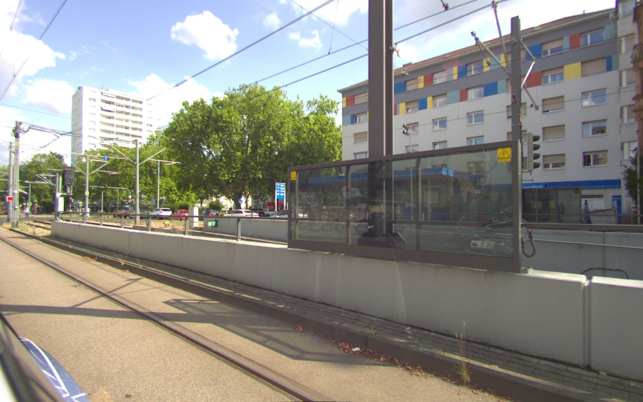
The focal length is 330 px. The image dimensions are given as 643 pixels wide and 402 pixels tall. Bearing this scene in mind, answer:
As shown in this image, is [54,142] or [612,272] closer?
[612,272]

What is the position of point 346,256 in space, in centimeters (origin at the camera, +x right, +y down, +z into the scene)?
(118, 218, 1315)

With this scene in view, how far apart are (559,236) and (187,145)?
4694 centimetres

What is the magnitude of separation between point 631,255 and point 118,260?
13092 millimetres

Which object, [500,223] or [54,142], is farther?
[54,142]

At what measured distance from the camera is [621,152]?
29817mm

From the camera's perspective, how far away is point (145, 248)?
8.51 meters

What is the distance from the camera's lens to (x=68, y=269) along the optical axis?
825 centimetres

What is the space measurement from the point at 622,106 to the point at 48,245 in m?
39.1

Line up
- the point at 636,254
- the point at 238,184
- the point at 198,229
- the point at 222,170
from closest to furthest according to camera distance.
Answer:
1. the point at 636,254
2. the point at 198,229
3. the point at 222,170
4. the point at 238,184

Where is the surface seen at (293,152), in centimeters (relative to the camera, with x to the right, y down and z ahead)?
(-381, -779, 5643)

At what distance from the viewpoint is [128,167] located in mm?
77938

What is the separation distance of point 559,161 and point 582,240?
2981 centimetres

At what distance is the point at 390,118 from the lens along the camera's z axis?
13.3 feet

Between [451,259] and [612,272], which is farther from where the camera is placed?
[451,259]

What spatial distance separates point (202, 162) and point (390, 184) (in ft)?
160

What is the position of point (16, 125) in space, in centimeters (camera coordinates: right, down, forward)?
(-2156, -517, 2401)

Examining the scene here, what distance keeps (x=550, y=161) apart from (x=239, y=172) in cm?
3918

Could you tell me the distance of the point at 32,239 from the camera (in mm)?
15844

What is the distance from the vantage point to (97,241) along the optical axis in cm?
1107

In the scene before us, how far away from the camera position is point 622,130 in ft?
87.4

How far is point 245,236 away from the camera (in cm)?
1876

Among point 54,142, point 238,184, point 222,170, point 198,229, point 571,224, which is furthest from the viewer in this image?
point 238,184
